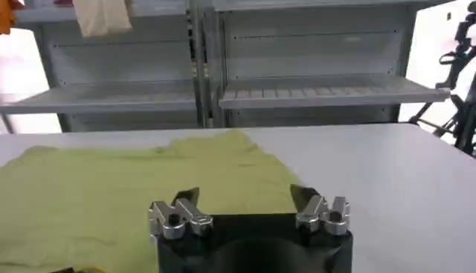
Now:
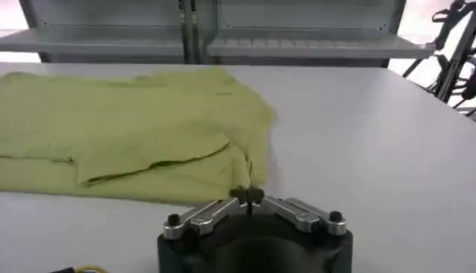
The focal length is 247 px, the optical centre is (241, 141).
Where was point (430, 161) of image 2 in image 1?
out of view
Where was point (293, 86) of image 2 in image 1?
[317, 150]
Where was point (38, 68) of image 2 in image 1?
[60, 139]
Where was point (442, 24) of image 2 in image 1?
[450, 65]
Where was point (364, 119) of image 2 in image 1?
[403, 191]
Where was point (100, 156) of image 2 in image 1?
[119, 259]
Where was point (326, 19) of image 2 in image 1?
[333, 66]
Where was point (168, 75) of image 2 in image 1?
[186, 143]
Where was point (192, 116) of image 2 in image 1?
[216, 198]
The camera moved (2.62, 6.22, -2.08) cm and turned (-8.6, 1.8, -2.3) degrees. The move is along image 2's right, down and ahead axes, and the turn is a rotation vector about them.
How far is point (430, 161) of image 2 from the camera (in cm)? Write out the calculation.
Same point in image 1: out of view, so can't triangulate
Depth ≈ 29.6 cm
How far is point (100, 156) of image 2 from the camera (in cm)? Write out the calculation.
Same point in image 1: (119, 259)
Lens distortion: small
Without the rotation = (119, 259) rotated by (8.6, -1.8, 2.3) degrees = (113, 213)
Shift in y = 213 - 156 = 57 px
Pixels from centre = 213 - 141 = 72 px
Depth = (focal length * move down - pixels from centre * move ahead) / shift = (247 * 6.22 - 72 * (-2.08)) / 57 = (1536.34 - (-149.76)) / 57 = 1686.1 / 57 = 29.6 cm
